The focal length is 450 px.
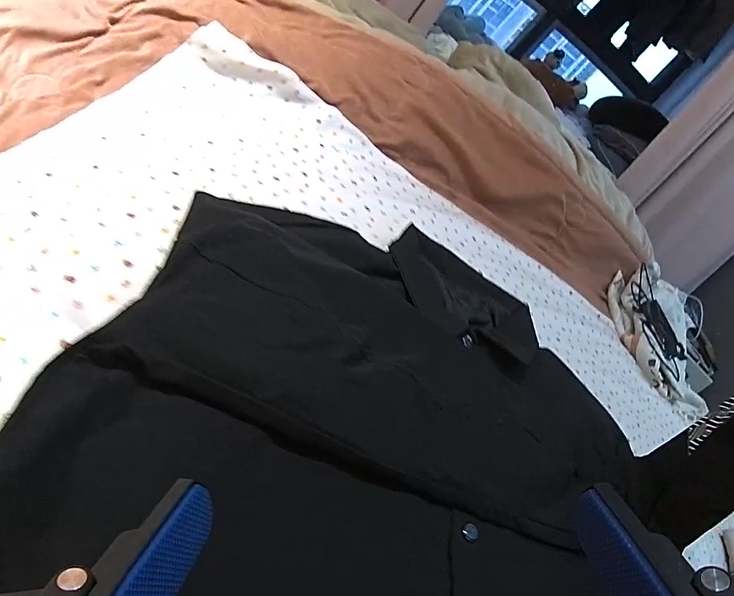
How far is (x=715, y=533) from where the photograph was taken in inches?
17.79

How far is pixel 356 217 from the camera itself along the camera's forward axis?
18.37 inches

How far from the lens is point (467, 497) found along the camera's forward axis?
248 mm

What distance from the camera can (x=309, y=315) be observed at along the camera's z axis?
0.272 meters

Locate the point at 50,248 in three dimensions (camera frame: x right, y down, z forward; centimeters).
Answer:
(-19.4, -3.7, 22.1)

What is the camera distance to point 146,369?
0.194 meters

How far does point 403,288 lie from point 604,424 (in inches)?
10.35

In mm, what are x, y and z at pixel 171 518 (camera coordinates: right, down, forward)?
(-45, 48, 85)

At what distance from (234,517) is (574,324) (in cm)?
57.2

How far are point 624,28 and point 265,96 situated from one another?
1.899m

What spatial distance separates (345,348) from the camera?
0.270 meters

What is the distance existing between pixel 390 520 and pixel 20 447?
18.7 cm

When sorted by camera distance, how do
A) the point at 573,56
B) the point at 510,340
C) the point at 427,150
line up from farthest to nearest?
the point at 573,56
the point at 427,150
the point at 510,340

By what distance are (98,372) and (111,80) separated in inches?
14.94

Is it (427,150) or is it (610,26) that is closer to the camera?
(427,150)

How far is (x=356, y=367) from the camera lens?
26.6 centimetres

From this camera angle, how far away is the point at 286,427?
0.711 feet

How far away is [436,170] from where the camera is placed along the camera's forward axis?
65.2cm

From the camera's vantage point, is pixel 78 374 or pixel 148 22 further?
pixel 148 22

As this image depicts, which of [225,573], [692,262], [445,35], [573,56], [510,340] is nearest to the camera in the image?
[225,573]

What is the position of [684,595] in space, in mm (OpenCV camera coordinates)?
(57, 51, 50)

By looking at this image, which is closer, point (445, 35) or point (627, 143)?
point (445, 35)

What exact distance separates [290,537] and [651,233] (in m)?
1.731
